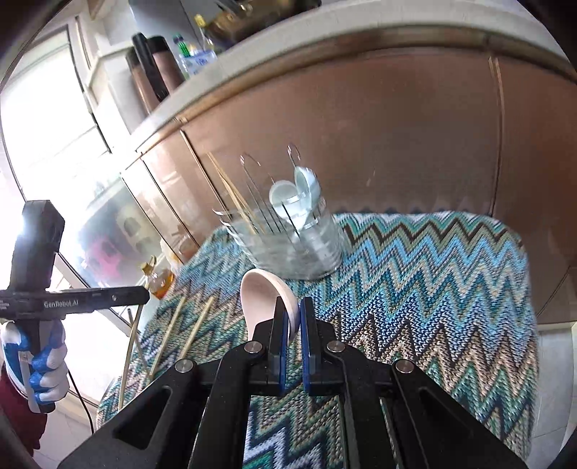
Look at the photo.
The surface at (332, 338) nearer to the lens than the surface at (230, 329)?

yes

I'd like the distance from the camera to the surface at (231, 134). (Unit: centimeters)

about 36 cm

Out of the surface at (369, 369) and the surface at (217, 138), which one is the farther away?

the surface at (217, 138)

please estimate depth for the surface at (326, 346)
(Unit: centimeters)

about 8 cm

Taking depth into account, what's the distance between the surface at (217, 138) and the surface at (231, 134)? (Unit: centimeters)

about 4 cm

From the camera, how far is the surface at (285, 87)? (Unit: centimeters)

about 26 cm

